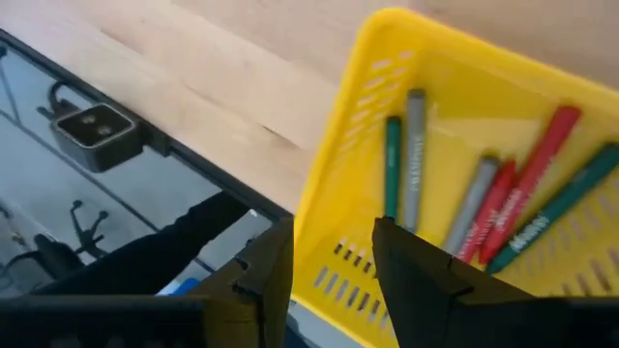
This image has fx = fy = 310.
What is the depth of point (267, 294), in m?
0.062
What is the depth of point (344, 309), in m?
0.177
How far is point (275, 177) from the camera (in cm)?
22.0
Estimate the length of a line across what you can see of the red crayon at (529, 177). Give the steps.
Actual size ≈ 8.4 cm
Edges: (481, 261), (571, 107)
Size in the image = sqrt((571 - 481)^2 + (261 - 107)^2) = 178 px
